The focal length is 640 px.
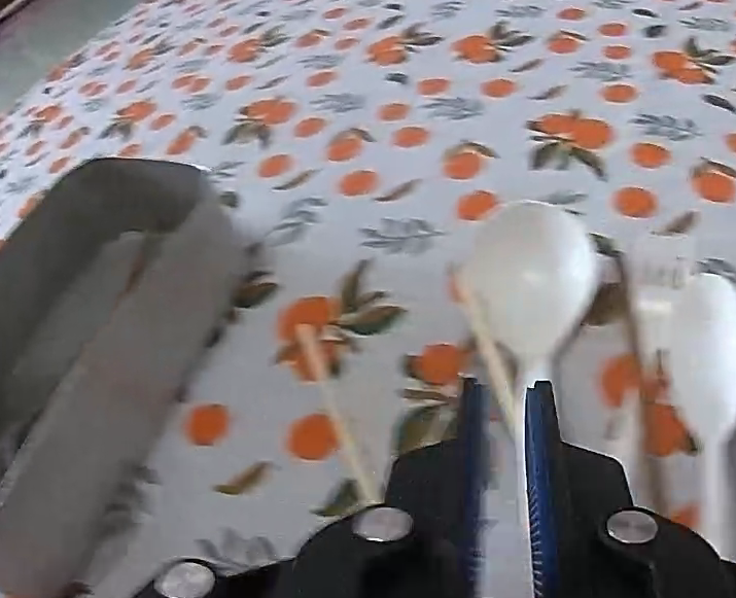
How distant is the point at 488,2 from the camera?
1.504 ft

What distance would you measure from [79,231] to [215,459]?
0.175 meters

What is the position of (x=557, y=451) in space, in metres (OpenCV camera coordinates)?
(0.030, 0.025, 0.097)

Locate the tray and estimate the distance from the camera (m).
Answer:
(44, 376), 0.303 m

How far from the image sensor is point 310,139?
38.2 cm

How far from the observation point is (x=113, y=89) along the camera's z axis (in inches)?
20.93

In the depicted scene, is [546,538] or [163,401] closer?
[546,538]

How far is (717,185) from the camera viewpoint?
10.63 inches

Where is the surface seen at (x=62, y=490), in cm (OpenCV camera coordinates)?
(-12.0, 7.3, 21.6)

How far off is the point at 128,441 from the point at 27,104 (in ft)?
1.651

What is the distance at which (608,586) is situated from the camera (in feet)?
0.234

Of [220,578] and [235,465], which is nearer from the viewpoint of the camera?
[220,578]

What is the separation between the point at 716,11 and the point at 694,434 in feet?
1.148

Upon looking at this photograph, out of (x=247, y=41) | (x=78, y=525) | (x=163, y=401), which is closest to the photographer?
(x=78, y=525)

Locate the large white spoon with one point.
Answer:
[533,273]

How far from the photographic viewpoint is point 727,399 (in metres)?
0.192

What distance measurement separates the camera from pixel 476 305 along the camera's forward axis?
0.806ft

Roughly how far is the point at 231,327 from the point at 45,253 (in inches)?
5.05

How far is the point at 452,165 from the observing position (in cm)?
33.0
